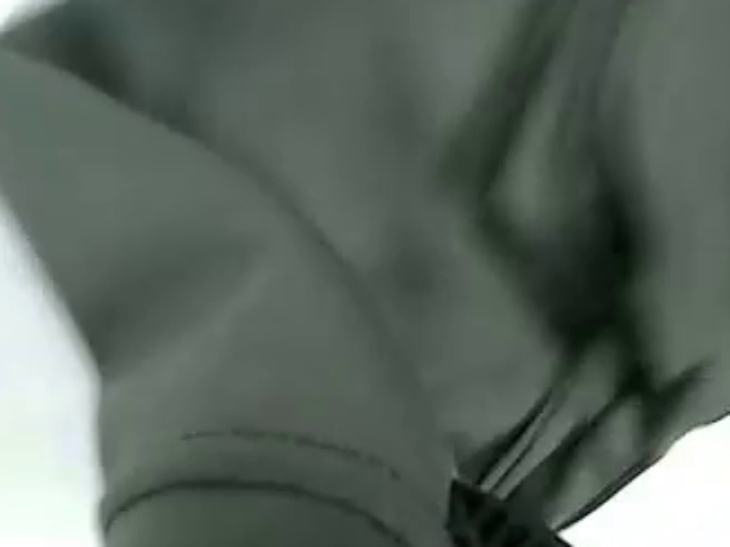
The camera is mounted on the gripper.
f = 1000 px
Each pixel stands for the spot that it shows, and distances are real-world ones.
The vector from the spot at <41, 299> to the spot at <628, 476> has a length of 14.0 cm.
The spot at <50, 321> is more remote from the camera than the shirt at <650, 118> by 3.7 cm.
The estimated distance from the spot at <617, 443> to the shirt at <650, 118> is 7.3 cm.
